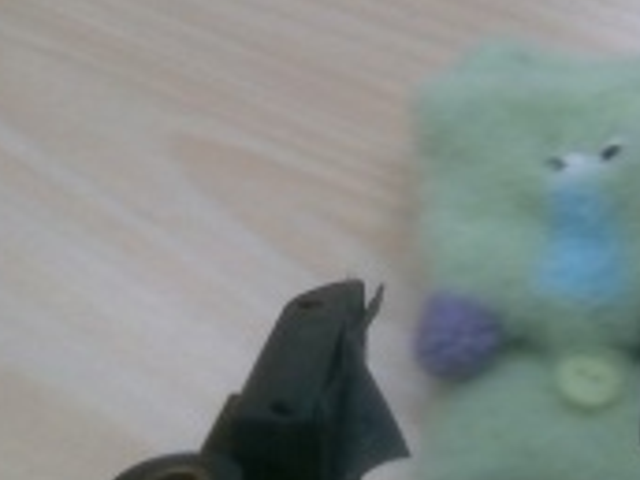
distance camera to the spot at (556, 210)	14.7 cm.
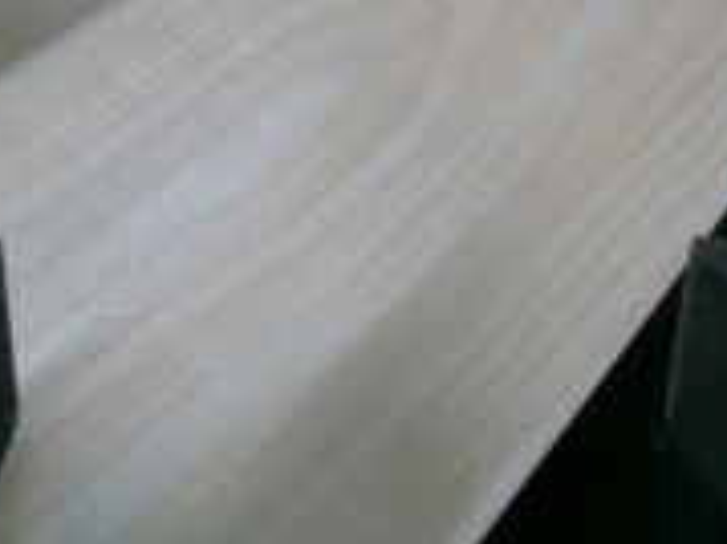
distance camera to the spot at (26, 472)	10.5 cm.
